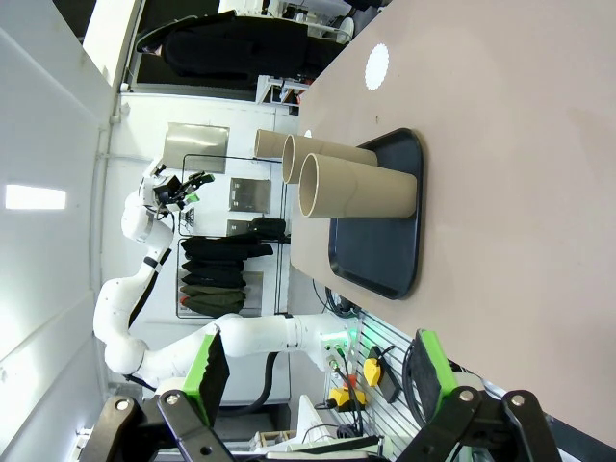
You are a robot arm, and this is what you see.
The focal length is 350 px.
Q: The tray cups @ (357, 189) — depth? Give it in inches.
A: Roughly 17.4 in from the viewpoint.
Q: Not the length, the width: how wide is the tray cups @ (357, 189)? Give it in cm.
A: My estimate is 7.5 cm.
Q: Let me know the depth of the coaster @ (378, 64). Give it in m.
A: 0.599 m or so.
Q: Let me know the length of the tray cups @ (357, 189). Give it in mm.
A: I make the tray cups @ (357, 189) about 173 mm.
